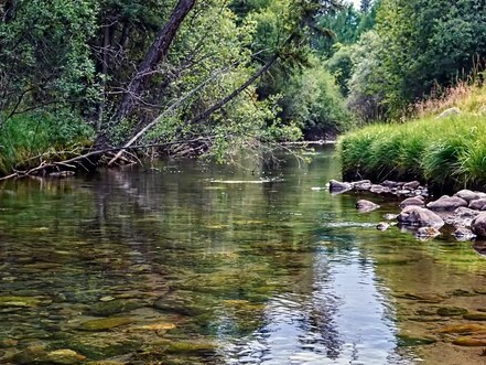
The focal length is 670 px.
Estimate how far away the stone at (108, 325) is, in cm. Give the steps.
Edge pixels: (77, 327), (132, 321)
True span ~ 32.9 cm
Apparent span = sqrt((132 - 77)**2 + (327 - 321)**2) = 55 px
Distance from the camera = focal length * true span / apparent span = 670 * 32.9 / 55 = 400.8 cm
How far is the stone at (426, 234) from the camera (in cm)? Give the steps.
Edge pixels: (415, 234), (440, 232)
True span ~ 28.0 cm
Apparent span = sqrt((440 - 415)**2 + (234 - 232)**2) = 25 px
Distance from the camera = focal length * true span / apparent span = 670 * 28.0 / 25 = 750.4 cm
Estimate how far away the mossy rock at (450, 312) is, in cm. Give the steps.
Edge pixels: (436, 311), (467, 311)
True span ~ 20.1 cm
Apparent span = 467 - 436 = 31 px
Distance from the camera = focal length * true span / apparent span = 670 * 20.1 / 31 = 434.4 cm
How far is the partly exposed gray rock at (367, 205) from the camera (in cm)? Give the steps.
Edge pixels: (355, 205), (379, 205)
True span ~ 37.9 cm
Apparent span = 379 - 355 = 24 px
Distance from the camera = focal length * true span / apparent span = 670 * 37.9 / 24 = 1058.0 cm
